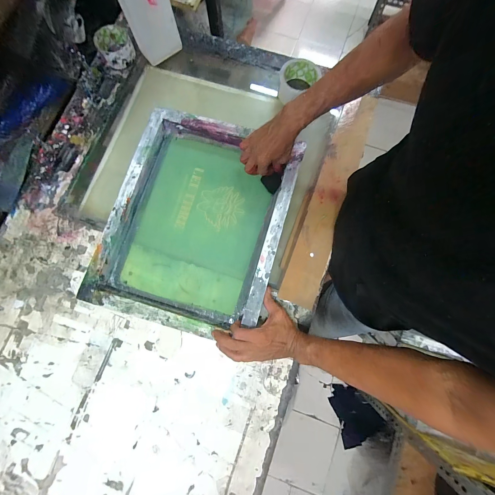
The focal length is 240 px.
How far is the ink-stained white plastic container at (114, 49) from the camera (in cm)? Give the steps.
Edge pixels: (106, 25), (123, 70)
Real span ≈ 11.8 cm
Apparent span = √((123 - 106)² + (70 - 25)²) = 48 px
Depth = focal length × real span / apparent span = 240 × 11.8 / 48 = 59.0 cm
